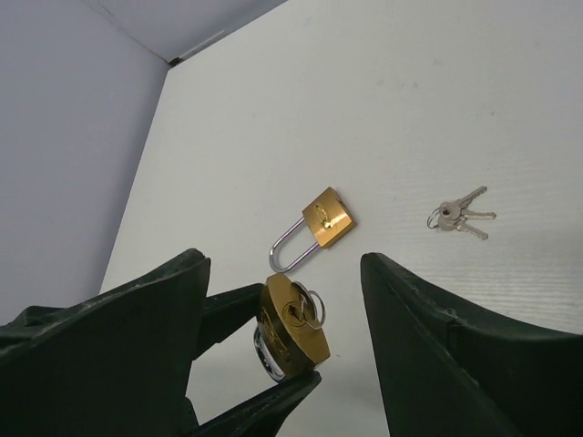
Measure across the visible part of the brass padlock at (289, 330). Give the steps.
Real size: about 4.9 cm
Edges: (284, 275), (294, 375)
Apparent size = sqrt((294 - 284)^2 + (375 - 275)^2) = 100 px
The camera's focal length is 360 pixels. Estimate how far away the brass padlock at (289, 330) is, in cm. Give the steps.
Depth = focal length * real size / apparent size = 360 * 4.9 / 100 = 17.6 cm
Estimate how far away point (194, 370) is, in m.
0.465
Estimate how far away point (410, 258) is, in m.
0.330
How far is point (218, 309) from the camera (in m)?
0.192
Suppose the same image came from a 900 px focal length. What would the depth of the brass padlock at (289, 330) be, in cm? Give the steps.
Depth = focal length * real size / apparent size = 900 * 4.9 / 100 = 44.1 cm
